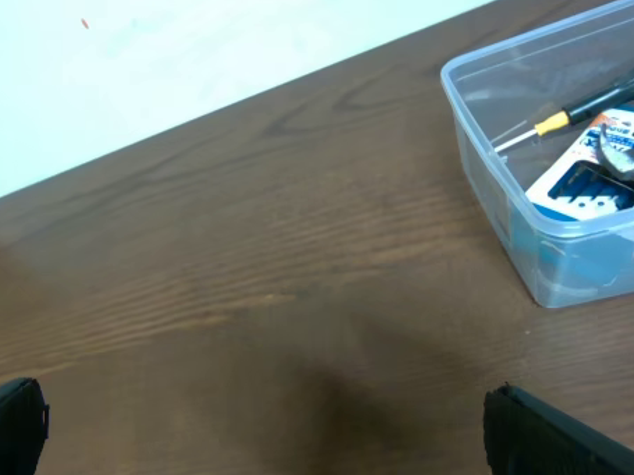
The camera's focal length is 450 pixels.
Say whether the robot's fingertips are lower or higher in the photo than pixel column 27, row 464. Higher.
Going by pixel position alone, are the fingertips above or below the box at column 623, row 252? Below.
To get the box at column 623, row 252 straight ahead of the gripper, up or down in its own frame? down
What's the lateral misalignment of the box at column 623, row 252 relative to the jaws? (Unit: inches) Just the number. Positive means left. -7.8
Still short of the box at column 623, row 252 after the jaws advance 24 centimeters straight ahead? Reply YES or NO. NO.
